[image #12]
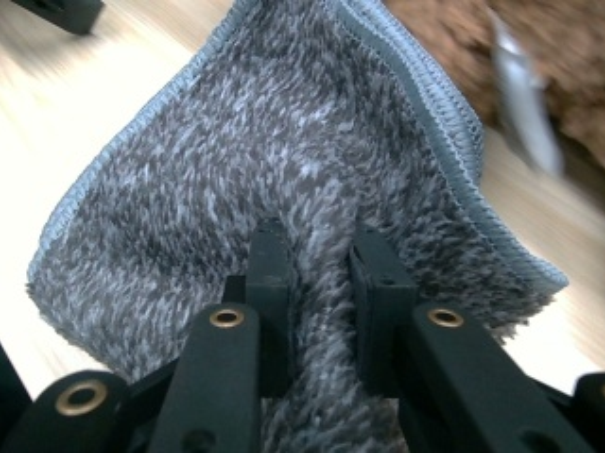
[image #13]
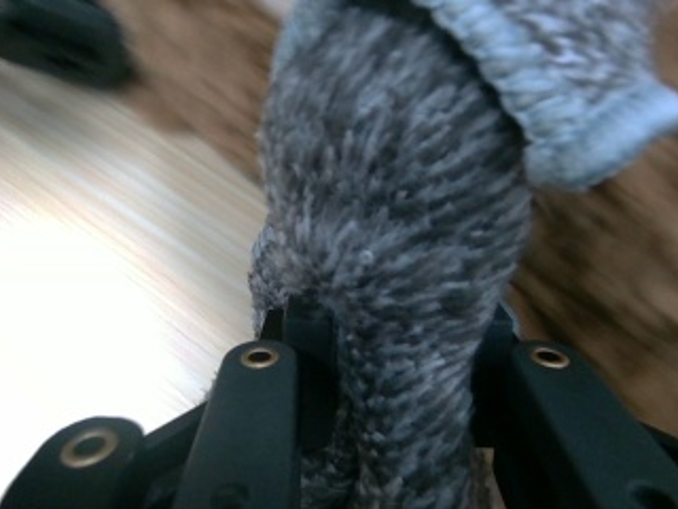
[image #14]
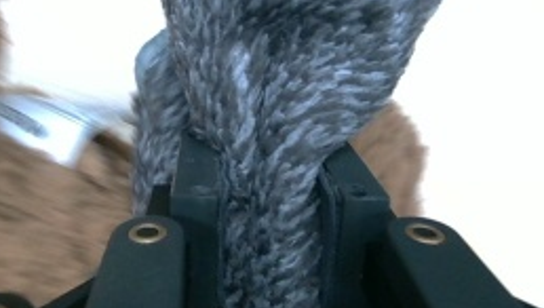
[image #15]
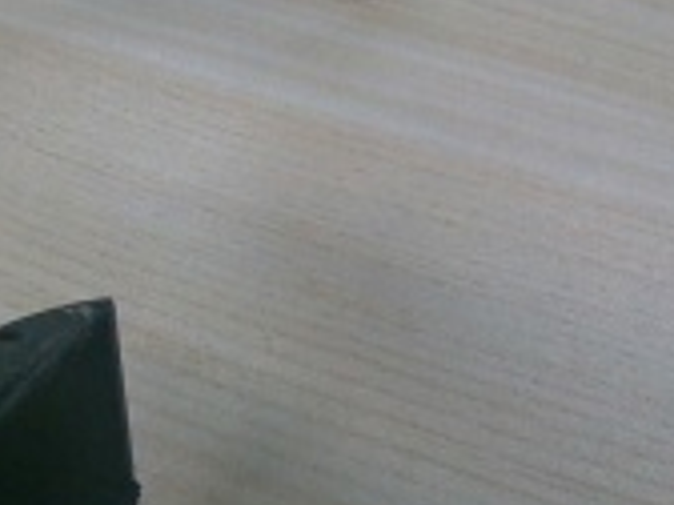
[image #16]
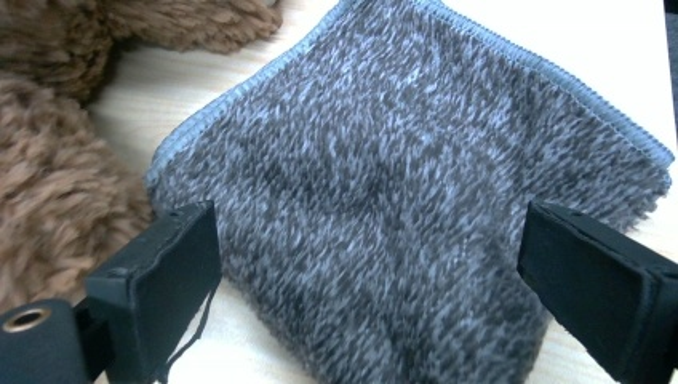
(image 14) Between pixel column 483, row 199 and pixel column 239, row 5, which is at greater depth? pixel column 483, row 199
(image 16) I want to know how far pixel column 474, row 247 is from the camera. approx. 0.11 m
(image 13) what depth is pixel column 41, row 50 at approx. 0.13 m
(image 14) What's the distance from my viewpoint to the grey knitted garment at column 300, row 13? approx. 0.08 m
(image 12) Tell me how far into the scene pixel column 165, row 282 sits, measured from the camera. approx. 0.11 m
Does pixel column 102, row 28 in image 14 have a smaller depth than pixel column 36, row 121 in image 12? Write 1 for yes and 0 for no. 0
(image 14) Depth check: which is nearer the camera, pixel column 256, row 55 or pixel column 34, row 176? pixel column 256, row 55
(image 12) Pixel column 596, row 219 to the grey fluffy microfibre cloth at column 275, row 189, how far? approx. 0.14 m
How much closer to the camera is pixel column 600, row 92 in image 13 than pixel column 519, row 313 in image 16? 0.04 m
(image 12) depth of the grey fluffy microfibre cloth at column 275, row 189 approx. 0.11 m
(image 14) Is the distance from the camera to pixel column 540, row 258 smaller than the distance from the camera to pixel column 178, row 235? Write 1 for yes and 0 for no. 0
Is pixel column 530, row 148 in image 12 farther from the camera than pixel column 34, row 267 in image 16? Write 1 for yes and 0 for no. 1
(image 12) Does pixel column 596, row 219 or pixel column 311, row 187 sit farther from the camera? pixel column 596, row 219
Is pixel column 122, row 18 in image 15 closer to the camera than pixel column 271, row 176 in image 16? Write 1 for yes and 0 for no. 0
